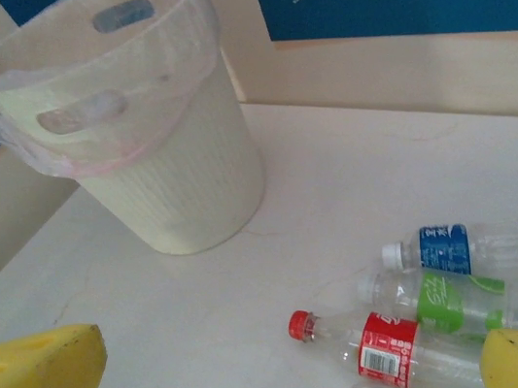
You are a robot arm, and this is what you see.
Input: After the wrist spins the camera half a turn around its viewing axis, where would the blue-labelled bottle at (464, 250) be relative to the red-capped bottle at (376, 344): left or right?
a: left
b: right
Output: a
Input: In this frame rotated by 180 degrees, is the red-capped bottle at (376, 344) to the left or right of the blue-labelled bottle at (464, 250)?
a: left
b: right
Output: b
Input: Moving the green-labelled bottle at (444, 301) the greatest distance sideways to touch a side border, which border, left or right, would it touch?
a: right
b: left
Output: b
